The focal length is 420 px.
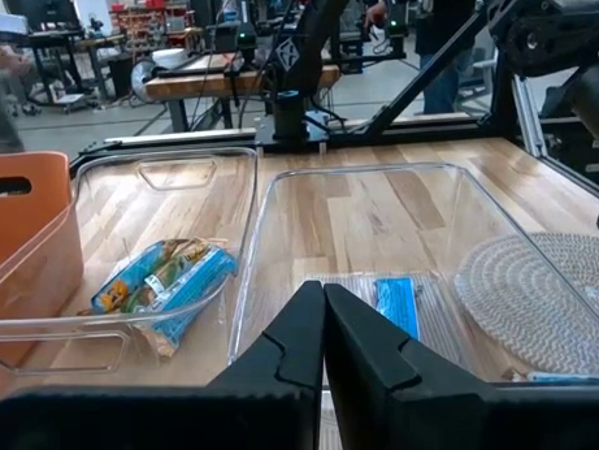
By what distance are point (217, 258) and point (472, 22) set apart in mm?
585

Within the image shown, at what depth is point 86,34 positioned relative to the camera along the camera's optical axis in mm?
4450

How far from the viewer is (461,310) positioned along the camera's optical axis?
1.125ft

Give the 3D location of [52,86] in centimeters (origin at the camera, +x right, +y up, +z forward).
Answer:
(-272.6, 152.7, 458.2)

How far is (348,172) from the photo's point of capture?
2.105 ft

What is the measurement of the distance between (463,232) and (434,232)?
0.098ft

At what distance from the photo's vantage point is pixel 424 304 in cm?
35.1

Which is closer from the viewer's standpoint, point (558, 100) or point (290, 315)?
point (290, 315)

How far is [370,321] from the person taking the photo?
8.0 cm

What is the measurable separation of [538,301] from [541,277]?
0.036 m

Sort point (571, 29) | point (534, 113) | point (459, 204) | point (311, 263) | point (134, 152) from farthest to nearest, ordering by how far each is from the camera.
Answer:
point (134, 152) > point (534, 113) > point (459, 204) > point (311, 263) > point (571, 29)

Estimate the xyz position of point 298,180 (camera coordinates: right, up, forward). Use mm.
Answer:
(-2, 67, 630)

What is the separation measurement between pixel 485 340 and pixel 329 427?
0.453ft

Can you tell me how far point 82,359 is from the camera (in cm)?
31.7

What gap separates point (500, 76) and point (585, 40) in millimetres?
458

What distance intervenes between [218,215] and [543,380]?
1.277 feet

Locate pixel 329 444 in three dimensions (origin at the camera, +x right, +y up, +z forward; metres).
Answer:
(0.017, -0.127, 0.242)

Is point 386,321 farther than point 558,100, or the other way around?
point 558,100

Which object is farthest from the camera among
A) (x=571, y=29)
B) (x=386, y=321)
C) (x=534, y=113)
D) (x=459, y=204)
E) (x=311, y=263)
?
(x=534, y=113)

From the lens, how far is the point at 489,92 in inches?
32.35

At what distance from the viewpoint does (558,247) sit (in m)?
0.411

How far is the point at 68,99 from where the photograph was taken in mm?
4630

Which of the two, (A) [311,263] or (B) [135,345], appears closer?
(B) [135,345]
